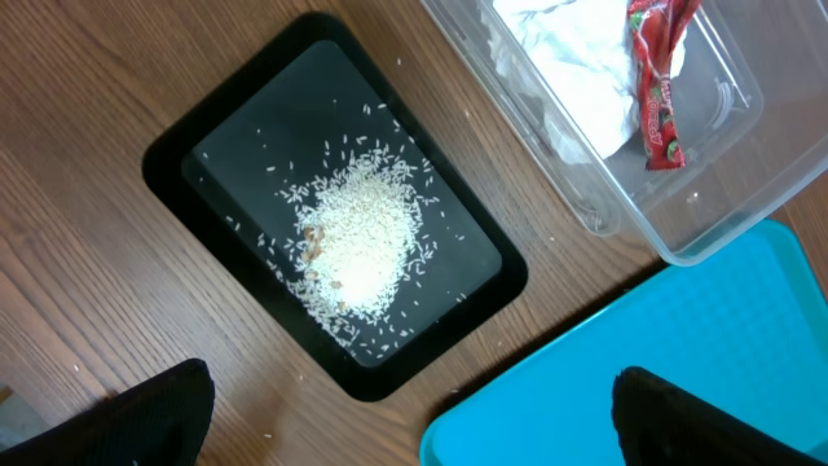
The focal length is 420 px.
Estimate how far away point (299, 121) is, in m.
0.34
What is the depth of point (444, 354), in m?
0.40
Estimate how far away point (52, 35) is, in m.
0.32
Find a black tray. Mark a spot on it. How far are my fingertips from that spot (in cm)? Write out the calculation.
Where the fingertips would meet: at (412, 383), depth ≈ 9.5 cm
Black tray: at (282, 110), depth ≈ 34.2 cm
Ahead = object depth - fingertip depth = 34.2 - 9.5 = 24.7 cm
Right of the fingertips ≈ -10.9 cm
Down from the fingertips ≈ -13.5 cm
Distance = sqrt(ahead^2 + right^2 + down^2) = sqrt(24.7^2 + (-10.9)^2 + (-13.5)^2) = 30.2 cm
